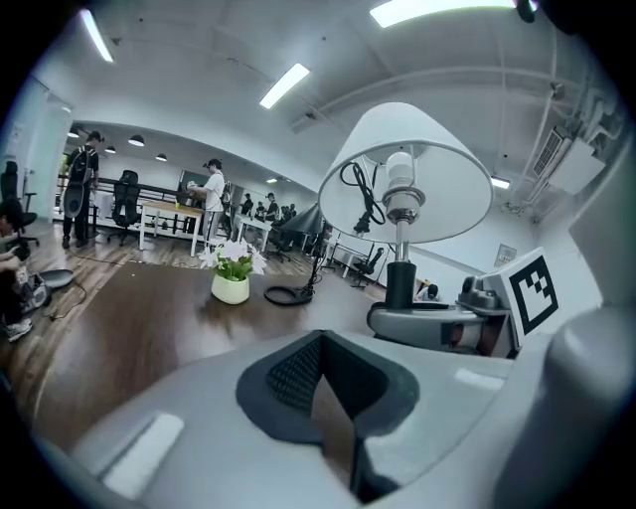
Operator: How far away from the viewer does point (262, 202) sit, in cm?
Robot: about 436.4 cm
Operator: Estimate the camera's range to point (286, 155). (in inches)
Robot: about 136.7 in
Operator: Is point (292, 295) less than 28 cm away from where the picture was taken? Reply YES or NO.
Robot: NO
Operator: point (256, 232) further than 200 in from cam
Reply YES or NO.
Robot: NO
